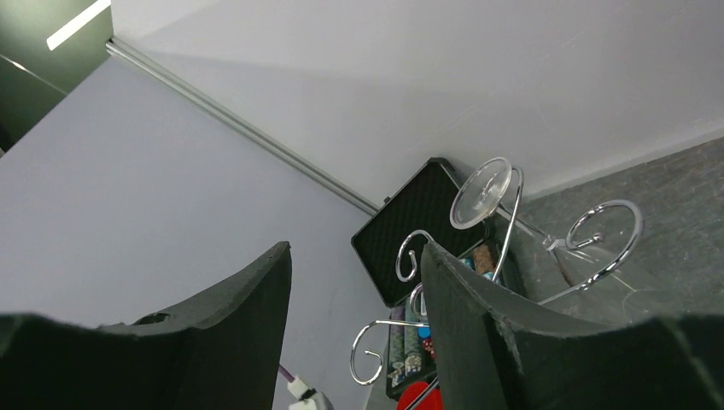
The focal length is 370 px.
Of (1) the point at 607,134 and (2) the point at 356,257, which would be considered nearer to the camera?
(1) the point at 607,134

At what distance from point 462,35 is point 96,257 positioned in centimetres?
81.5

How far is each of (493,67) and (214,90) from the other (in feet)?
2.137

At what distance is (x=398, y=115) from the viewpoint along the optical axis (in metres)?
0.753

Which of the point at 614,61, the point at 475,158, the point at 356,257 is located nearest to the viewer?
the point at 614,61

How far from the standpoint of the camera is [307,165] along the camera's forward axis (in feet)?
3.340

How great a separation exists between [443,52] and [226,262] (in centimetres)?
65.6

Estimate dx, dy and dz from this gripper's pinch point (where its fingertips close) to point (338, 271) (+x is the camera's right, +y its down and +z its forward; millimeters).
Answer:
(-58, 160, 860)

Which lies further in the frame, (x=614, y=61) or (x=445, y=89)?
(x=445, y=89)

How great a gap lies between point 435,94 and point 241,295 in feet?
2.136

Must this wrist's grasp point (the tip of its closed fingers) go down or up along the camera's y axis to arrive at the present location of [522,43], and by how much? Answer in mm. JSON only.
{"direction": "up", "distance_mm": 256}

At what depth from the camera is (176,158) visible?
879 millimetres

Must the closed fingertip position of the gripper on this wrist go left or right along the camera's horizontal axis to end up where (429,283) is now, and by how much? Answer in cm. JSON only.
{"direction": "right", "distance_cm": 2.6}

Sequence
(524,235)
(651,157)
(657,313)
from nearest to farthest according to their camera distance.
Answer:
(657,313) → (651,157) → (524,235)

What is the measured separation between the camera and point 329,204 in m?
1.046

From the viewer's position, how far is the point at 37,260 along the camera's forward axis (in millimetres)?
709

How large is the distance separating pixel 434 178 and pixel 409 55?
0.906ft

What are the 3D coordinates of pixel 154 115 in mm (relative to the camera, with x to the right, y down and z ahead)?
(-492, -217, 879)

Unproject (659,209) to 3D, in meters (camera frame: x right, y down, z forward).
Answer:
(0.427, 0.005, 0.522)

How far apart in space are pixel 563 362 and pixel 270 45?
0.775 m

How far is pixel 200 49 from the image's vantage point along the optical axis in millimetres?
794

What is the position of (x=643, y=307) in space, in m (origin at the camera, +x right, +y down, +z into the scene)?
(0.366, 0.130, 0.473)

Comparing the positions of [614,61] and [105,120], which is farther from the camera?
[105,120]

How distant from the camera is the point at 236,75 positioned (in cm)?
82.7

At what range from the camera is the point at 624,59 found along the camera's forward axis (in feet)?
1.646

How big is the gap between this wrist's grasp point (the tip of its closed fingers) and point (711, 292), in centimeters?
49.5

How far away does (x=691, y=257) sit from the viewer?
1.498 feet
